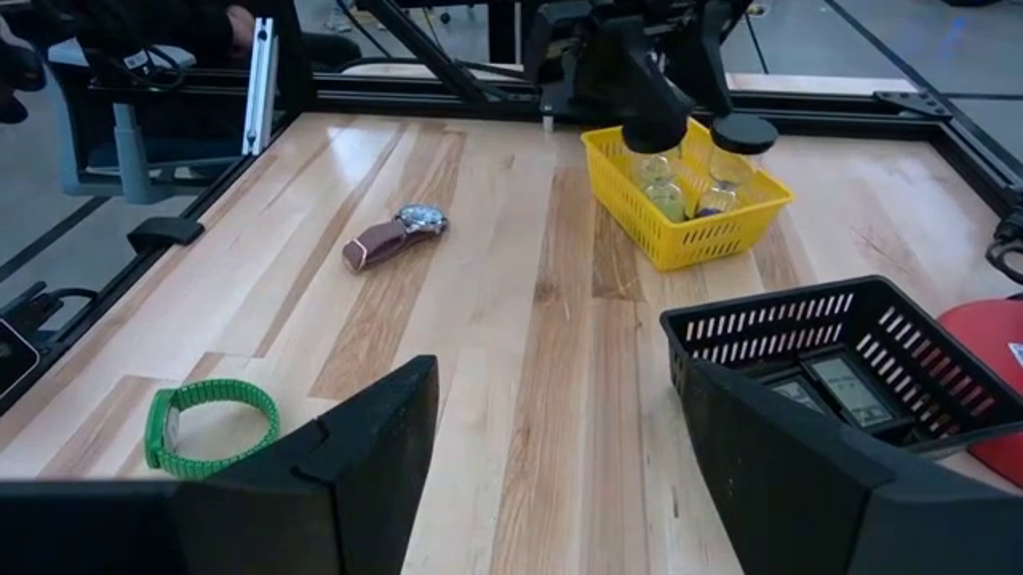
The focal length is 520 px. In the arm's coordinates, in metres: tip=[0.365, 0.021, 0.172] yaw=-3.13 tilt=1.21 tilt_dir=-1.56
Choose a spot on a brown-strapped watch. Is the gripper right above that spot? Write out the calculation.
Brown-strapped watch: pixel (417, 224)
Going straight down, the gripper lands: below the picture
Error right in the picture ≈ -0.092 m
Error up in the picture ≈ 0.296 m
Picture right, in the arm's axes = (cos(yaw), sin(yaw)) = (cos(-3.13), sin(-3.13)) = (-1.000, -0.012)
Picture up, in the arm's axes = (-sin(yaw), cos(yaw)) = (0.012, -1.000)
Move = error right × picture right + error up × picture up = -0.092 × (-1.000, -0.012) + 0.296 × (0.012, -1.000) = (0.096, -0.295) m
New position = tip + move = (0.365, 0.021) + (0.096, -0.295) = (0.461, -0.274) m
Length of the move = √(0.096² + (-0.295)²) = 0.310 m
Lined up (within 0.02 m)? 0.310 ≥ 0.02, so no
